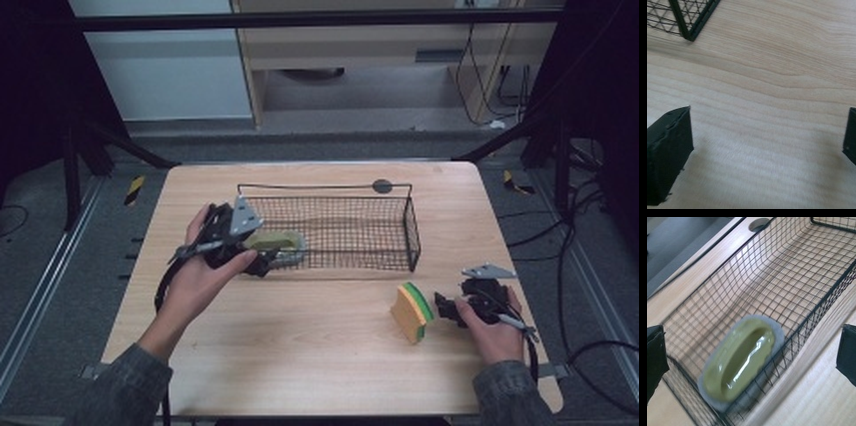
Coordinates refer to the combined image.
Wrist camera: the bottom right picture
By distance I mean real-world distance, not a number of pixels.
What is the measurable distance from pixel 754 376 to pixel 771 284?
0.163m

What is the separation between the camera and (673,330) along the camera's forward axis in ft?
1.072

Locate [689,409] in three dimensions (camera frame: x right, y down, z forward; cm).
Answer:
(-8.6, 12.2, 25.2)

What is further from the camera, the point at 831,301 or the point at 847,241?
the point at 847,241

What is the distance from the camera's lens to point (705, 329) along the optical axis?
0.310 metres

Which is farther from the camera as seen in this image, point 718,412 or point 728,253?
point 728,253

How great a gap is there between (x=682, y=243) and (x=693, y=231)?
16.4 centimetres

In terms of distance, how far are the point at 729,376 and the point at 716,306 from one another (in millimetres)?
147

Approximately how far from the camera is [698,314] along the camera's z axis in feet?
1.086

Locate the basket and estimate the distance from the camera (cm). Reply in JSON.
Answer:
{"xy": [825, 299], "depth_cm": 21.4}

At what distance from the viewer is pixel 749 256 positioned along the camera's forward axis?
37.3cm

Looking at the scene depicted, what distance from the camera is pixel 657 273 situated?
149.2 cm

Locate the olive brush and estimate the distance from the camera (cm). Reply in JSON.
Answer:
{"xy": [740, 361], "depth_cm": 22.8}

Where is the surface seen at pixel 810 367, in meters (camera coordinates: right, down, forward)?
(0.072, 0.057, 0.245)

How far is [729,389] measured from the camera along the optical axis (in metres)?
0.220

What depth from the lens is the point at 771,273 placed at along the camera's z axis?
33.7 centimetres

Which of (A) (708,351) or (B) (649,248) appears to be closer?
(A) (708,351)

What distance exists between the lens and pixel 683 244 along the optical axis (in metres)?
1.610

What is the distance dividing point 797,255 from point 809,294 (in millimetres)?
89
